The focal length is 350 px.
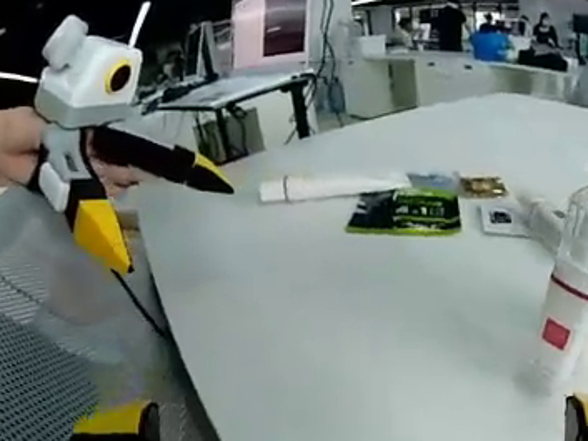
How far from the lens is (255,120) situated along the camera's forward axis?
6.639ft

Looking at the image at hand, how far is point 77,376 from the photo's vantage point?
21.1 cm

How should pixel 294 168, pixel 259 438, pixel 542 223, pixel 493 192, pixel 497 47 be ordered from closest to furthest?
pixel 259 438, pixel 542 223, pixel 493 192, pixel 294 168, pixel 497 47

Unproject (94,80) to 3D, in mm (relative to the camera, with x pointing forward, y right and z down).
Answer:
(211, -148, -101)

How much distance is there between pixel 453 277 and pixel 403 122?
1.786 feet

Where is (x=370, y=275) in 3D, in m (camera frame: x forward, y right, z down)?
(0.288, 0.064, 0.046)

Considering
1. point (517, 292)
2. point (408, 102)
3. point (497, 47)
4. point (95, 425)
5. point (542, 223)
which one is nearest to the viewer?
point (95, 425)

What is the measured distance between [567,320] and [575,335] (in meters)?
0.010

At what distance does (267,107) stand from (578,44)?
5.118 m

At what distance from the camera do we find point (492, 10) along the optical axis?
4.304 m

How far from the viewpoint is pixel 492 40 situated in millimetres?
2154

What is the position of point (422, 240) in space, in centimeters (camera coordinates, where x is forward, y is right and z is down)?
(31.8, 12.1, 1.8)

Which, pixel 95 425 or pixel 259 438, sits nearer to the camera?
pixel 95 425

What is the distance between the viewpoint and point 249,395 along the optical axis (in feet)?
0.672

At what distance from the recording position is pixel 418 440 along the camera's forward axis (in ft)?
0.499

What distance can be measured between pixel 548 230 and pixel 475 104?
0.717m

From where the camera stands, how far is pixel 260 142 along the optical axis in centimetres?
208.4

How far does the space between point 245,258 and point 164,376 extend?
145mm

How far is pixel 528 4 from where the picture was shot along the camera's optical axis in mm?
4009

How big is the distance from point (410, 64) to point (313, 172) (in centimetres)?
338.3

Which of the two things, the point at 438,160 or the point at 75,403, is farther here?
the point at 438,160

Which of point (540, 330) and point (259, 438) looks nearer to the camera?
point (540, 330)

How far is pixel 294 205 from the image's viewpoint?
442 mm
